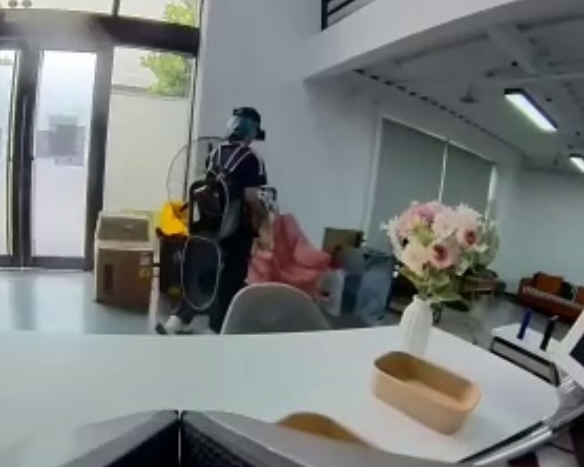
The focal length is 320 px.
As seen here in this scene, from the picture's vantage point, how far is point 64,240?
2.756 m

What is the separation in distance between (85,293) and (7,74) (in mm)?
2430

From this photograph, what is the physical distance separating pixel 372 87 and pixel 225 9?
2077 mm

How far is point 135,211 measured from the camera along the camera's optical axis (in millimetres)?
3093

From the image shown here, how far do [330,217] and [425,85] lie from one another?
6.778 ft

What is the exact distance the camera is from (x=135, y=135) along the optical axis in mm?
2980

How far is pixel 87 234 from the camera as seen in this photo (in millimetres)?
2849

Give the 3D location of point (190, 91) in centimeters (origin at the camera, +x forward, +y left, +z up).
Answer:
(321.9, 104.0, 159.0)

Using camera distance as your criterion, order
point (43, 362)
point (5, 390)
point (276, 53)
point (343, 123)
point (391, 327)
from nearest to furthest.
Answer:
point (5, 390)
point (43, 362)
point (391, 327)
point (276, 53)
point (343, 123)

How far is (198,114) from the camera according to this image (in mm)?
3030

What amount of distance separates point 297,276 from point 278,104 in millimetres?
1964

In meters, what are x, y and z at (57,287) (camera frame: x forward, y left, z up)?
(2.364, 2.140, -0.497)

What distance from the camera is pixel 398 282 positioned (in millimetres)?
4692

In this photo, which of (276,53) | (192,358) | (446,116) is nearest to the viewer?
(192,358)

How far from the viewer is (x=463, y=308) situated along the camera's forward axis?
5010 mm

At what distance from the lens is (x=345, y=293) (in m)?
3.963

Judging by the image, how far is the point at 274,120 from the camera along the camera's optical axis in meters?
3.463

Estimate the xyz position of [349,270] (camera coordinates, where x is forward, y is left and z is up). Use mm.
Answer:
(3980, -709, -440)

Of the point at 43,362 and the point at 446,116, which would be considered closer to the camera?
the point at 43,362

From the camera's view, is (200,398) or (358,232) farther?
(358,232)

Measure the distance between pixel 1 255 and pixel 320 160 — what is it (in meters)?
3.801

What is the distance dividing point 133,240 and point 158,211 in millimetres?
640

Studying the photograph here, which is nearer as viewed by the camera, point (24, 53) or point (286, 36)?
point (24, 53)
